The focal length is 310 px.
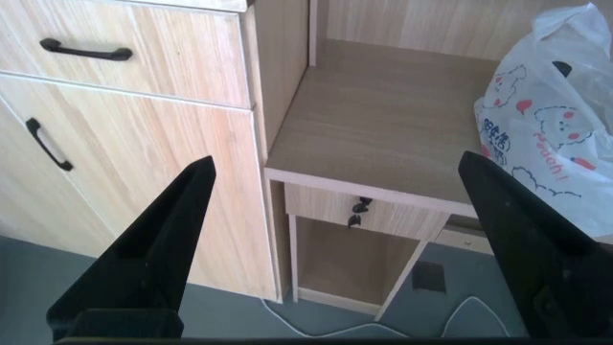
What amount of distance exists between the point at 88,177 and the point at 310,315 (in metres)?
0.744

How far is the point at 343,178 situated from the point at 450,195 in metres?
0.164

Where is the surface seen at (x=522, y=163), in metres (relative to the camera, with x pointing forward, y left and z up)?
(0.443, -0.307, 0.029)

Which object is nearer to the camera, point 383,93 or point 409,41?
point 383,93

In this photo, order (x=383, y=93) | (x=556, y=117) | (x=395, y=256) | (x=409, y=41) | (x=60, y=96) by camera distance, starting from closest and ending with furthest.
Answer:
(x=556, y=117), (x=60, y=96), (x=383, y=93), (x=409, y=41), (x=395, y=256)

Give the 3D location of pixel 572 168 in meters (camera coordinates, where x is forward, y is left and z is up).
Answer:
(0.397, -0.339, 0.020)

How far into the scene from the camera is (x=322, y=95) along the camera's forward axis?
62.6cm

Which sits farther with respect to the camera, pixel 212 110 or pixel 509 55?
pixel 509 55

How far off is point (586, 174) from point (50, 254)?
158.0 cm

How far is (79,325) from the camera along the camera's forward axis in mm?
64

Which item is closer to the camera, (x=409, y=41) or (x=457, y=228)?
(x=457, y=228)

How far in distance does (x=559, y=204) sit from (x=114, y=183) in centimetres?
79.9

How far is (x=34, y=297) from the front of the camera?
1.106 meters

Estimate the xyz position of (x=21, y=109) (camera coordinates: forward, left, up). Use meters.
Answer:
(0.557, 0.505, 0.133)

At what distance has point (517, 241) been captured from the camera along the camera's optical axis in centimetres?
9.4

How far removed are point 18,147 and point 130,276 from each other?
0.818 m

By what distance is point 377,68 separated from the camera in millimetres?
688

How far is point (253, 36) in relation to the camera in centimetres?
36.6

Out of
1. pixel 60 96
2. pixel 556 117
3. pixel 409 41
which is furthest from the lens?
pixel 409 41

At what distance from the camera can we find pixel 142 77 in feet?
1.419

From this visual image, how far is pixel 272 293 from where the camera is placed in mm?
943

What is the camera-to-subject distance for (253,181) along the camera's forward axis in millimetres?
549

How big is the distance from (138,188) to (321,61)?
483mm
